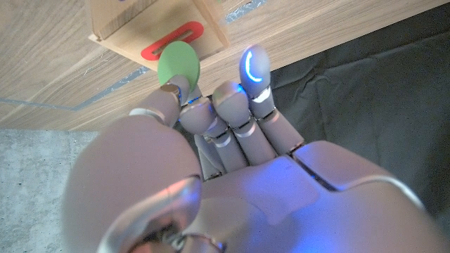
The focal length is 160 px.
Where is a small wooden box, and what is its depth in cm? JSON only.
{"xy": [136, 25], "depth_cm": 11.7}
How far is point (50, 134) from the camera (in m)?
0.524
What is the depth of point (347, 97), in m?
0.402
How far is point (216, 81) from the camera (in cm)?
45.2
